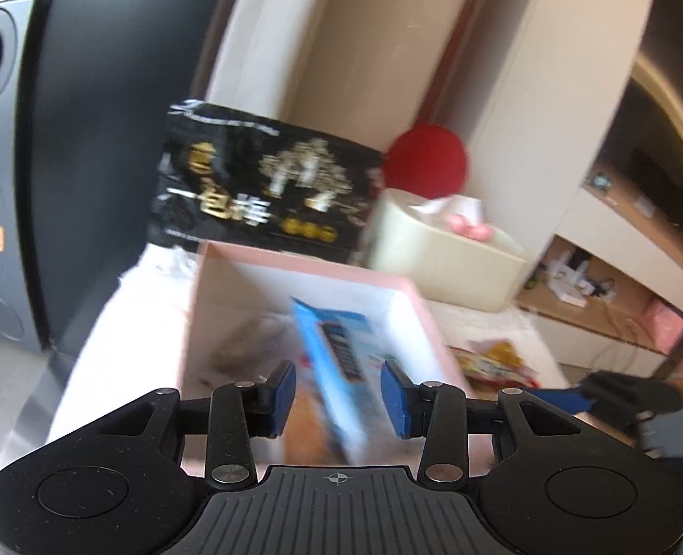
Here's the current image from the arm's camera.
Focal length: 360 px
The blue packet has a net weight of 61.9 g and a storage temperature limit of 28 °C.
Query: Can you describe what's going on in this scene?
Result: A black gripper with blue-tipped fingers is in front of an open box with a pink rim that holds several packaged items, including a blue packet. Behind the box are a shiny black package with gold and white lettering, a cream container and a rounded red object. Shelves with assorted items are visible off to the right.
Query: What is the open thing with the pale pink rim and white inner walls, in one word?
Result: Box
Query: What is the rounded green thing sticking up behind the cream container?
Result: It's red, not green.
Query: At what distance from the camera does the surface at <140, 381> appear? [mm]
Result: 229
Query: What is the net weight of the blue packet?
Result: The blue packet has a net weight of 61.9 g.
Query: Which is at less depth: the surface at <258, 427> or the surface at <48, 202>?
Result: surface at <258, 427>
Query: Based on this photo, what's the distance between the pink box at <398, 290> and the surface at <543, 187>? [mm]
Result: 935
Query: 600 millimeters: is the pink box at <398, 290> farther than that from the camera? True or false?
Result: False
